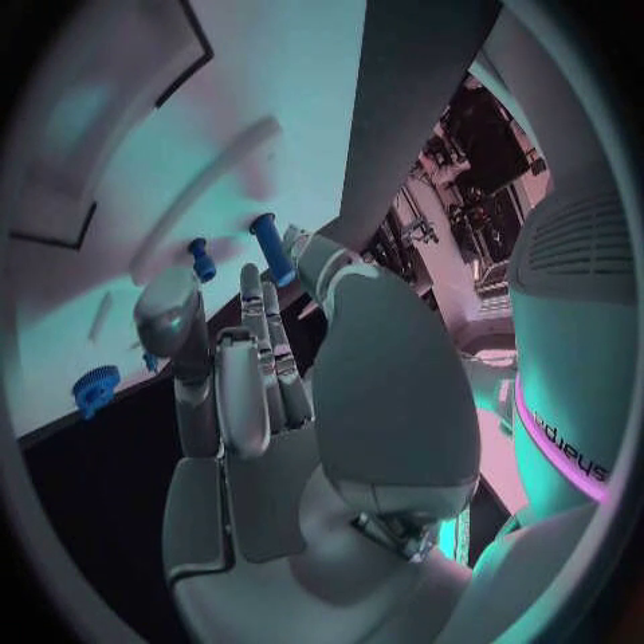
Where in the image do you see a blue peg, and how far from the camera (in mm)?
(274, 247), 118 mm
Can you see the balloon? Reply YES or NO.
NO
